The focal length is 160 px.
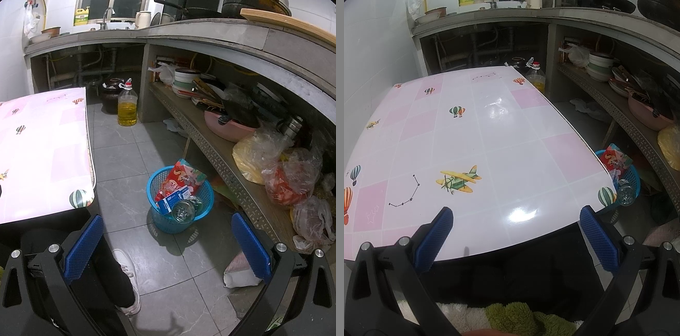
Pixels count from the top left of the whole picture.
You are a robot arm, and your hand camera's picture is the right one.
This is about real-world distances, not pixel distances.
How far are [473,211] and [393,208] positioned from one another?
5.54 inches

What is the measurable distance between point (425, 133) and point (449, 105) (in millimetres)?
108

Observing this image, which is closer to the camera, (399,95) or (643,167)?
(399,95)

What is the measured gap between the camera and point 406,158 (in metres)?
0.26

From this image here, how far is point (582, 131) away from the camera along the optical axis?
0.99 meters

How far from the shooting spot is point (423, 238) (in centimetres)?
7.1

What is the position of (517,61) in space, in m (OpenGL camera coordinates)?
(0.042, 0.889, -1.114)

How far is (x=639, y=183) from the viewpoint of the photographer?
49.0 cm

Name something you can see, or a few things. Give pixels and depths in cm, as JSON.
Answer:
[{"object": "basket", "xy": [632, 178], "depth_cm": 53.4}, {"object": "tabletop", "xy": [490, 134], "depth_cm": 28.5}]

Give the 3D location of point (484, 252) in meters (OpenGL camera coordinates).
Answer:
(-0.033, -0.099, -0.166)

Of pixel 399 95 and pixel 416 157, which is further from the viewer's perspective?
pixel 399 95

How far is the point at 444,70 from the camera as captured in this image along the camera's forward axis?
1.35 m

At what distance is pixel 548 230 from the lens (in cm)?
17.9

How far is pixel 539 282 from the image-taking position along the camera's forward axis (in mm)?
165

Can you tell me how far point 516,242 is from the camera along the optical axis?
0.564ft

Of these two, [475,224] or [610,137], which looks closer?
[475,224]

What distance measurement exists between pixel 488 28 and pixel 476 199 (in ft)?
4.51

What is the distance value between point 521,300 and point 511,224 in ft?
0.35
